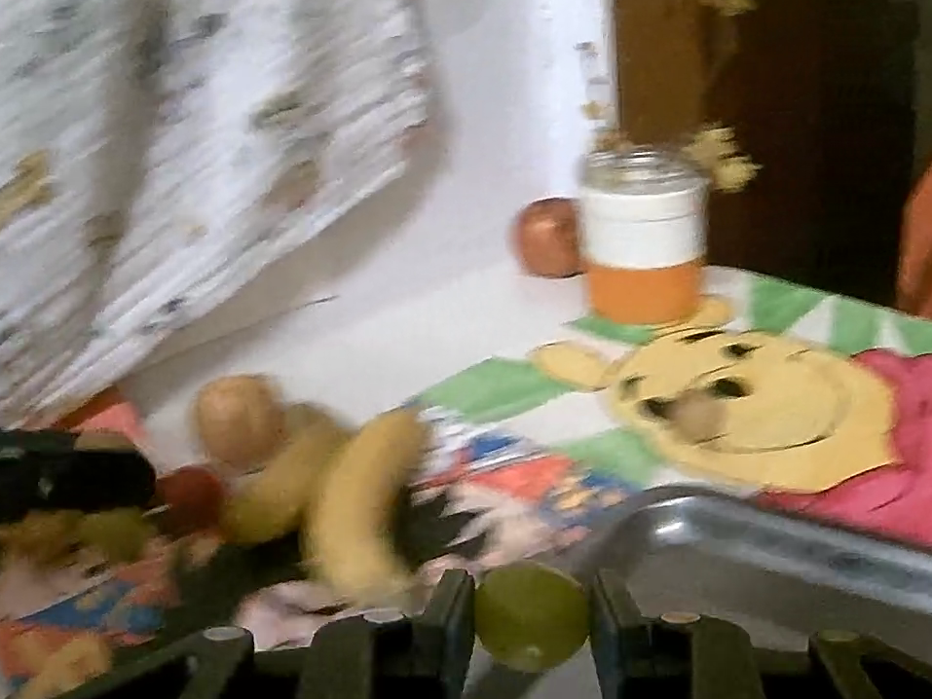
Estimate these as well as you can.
Panning which way, left or right, would carry the orange-and-white jar out of view before it ever reaches the centre? left
The orange-and-white jar should sit in the middle of the final image. Trimming is not allowed, only adding canvas: which side, right or left? right
